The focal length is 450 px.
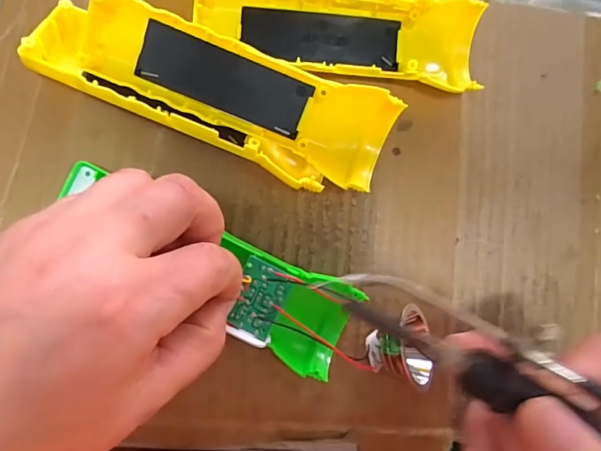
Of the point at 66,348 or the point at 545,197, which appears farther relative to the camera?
the point at 545,197

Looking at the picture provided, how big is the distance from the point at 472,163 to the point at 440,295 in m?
0.084

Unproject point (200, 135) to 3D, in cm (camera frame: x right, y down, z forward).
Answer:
(-5.1, -4.6, 22.9)

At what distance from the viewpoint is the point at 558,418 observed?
167 mm

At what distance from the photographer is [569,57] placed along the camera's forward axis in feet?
0.965

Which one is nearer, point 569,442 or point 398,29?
point 569,442

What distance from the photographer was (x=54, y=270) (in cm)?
14.3

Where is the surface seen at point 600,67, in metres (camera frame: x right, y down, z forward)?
(0.200, -0.105, 0.297)

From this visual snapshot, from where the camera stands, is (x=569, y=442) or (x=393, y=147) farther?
(x=393, y=147)

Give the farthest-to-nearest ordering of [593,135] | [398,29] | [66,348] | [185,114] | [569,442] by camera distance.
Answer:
[593,135] > [398,29] > [185,114] > [569,442] > [66,348]

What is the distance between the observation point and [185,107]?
232 millimetres

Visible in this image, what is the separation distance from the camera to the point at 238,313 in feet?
0.758

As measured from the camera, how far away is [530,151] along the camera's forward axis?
0.930 ft

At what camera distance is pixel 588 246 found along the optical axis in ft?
0.947

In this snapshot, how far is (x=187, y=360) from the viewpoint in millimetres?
188

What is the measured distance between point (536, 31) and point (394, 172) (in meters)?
0.138

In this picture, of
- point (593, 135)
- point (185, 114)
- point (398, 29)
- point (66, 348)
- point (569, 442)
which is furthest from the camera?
point (593, 135)

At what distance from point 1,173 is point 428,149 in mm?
239

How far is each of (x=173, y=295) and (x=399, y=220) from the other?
15.4 cm

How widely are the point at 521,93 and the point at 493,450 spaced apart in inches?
8.32

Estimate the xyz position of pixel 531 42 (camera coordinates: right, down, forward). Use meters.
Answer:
(0.150, -0.119, 0.289)

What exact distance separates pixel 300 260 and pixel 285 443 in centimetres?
10.4

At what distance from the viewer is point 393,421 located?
0.266 m
